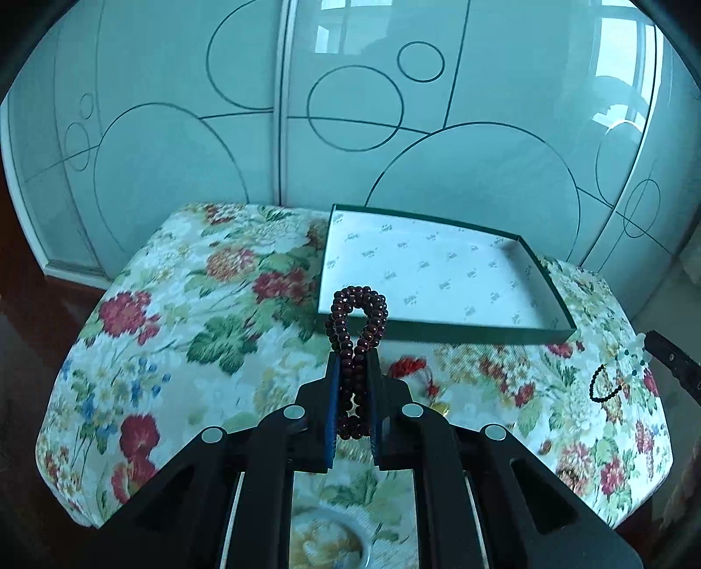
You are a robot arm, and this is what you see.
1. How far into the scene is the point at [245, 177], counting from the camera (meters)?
0.436 m
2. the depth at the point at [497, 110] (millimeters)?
312 mm
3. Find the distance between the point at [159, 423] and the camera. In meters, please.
0.170 m
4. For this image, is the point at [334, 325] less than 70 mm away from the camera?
no
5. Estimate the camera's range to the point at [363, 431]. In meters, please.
0.107 m
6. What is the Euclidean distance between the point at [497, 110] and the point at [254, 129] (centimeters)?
40.4 cm
